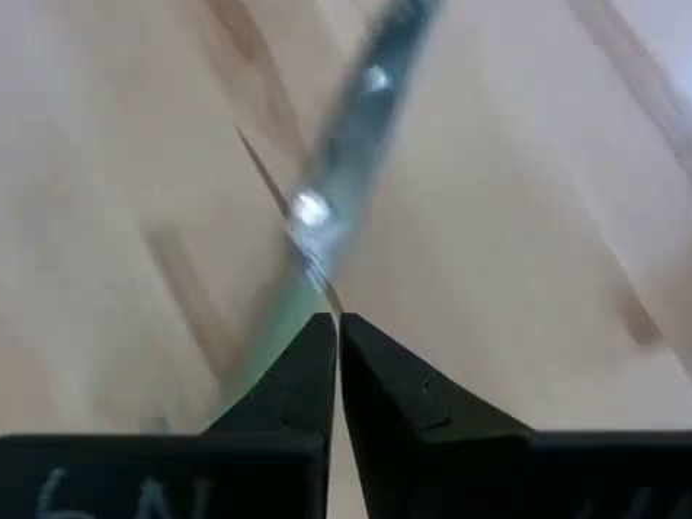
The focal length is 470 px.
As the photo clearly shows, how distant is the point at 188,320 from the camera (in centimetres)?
14.6

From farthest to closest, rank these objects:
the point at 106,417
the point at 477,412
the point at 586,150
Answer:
the point at 586,150, the point at 106,417, the point at 477,412

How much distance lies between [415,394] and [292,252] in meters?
0.088

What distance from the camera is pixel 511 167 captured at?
15.9 centimetres

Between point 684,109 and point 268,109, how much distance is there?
0.447 ft

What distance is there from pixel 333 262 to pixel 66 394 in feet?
0.310

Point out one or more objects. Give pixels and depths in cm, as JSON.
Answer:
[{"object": "knife blade", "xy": [338, 144], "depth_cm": 15.5}]

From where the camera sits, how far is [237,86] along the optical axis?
15.4 cm

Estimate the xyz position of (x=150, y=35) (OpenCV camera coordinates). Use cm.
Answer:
(-6.6, -7.6, 15.3)

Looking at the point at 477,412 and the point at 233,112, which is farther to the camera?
the point at 233,112

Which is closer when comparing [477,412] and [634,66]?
[477,412]

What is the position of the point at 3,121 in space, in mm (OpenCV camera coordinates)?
(-115, -46, 146)

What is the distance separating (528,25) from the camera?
16.4 cm

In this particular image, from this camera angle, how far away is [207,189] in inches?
5.91

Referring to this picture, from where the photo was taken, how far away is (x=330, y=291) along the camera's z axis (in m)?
0.151

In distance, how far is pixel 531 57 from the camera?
16.3 centimetres

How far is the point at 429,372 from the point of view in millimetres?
78

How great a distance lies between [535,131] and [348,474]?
0.125m
